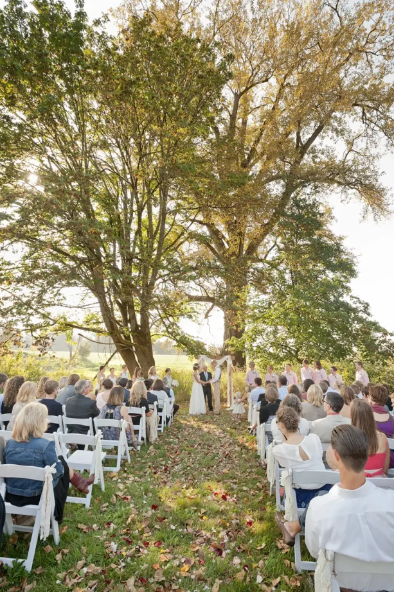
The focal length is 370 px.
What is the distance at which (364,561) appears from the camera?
8.20ft

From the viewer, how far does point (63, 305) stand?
13516 millimetres

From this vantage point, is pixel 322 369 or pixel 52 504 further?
pixel 322 369

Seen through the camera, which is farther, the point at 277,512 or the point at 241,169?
the point at 241,169

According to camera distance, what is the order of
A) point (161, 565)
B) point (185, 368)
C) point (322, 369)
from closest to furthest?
1. point (161, 565)
2. point (322, 369)
3. point (185, 368)

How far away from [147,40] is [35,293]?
9.23 m

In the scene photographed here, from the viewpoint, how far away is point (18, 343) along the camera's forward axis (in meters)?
12.4

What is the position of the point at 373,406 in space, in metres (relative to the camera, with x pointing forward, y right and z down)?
(5.67, 2.72, 1.70)

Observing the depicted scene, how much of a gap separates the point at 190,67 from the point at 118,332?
10417 millimetres

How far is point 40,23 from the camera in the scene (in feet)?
37.2

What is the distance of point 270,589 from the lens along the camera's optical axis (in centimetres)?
347

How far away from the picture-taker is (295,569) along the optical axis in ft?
12.3

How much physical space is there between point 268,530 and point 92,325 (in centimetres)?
1407

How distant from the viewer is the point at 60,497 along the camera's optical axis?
166 inches

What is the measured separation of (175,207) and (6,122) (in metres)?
7.12

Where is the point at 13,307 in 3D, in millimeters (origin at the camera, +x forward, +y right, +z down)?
(11875, -5913, 363)

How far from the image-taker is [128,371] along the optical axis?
15711 millimetres

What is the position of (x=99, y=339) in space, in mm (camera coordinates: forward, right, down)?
(16828, -4469, 1984)

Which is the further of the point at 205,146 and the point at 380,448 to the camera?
the point at 205,146

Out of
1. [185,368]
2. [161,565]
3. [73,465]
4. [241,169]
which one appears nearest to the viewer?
[161,565]

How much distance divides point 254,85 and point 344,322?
13.4 metres

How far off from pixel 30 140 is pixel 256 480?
1251cm

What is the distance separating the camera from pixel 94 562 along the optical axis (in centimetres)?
389
